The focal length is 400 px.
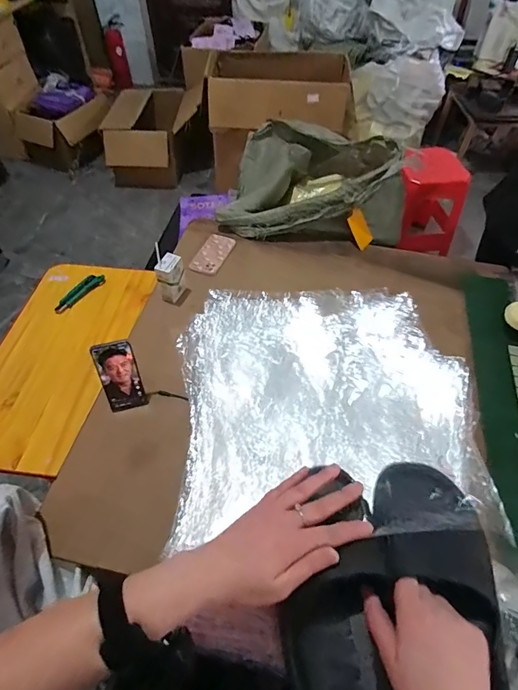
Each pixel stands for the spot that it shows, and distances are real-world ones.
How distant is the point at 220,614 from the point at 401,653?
184 mm

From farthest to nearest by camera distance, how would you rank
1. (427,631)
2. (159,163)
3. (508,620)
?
(159,163) → (508,620) → (427,631)

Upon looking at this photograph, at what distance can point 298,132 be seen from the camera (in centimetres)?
143.6

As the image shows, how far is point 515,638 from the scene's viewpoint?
25.06 inches

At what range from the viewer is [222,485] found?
50.3 cm

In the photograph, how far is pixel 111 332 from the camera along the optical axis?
103.5cm

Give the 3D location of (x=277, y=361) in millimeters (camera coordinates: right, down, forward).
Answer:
(28, 24, 607)

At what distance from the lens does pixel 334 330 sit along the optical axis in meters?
0.619

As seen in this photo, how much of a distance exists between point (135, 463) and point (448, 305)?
88.9cm

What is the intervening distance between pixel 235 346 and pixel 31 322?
0.689 meters

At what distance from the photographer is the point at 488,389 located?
94.2cm

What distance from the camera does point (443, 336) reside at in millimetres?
999

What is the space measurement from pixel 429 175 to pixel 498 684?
193.2cm

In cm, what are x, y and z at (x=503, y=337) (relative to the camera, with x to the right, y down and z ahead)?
(60.6, -2.0, 100.2)

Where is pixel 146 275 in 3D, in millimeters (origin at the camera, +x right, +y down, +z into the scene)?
(-323, -200, 1163)

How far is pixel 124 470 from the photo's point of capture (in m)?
0.840

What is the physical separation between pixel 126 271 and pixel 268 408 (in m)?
0.789

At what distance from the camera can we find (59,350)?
0.976 meters

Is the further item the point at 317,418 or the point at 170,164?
the point at 170,164

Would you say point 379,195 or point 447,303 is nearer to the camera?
point 447,303

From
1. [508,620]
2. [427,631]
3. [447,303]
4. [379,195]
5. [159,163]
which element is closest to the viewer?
[427,631]

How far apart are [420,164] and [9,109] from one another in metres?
2.237

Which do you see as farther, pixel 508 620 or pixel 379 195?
pixel 379 195
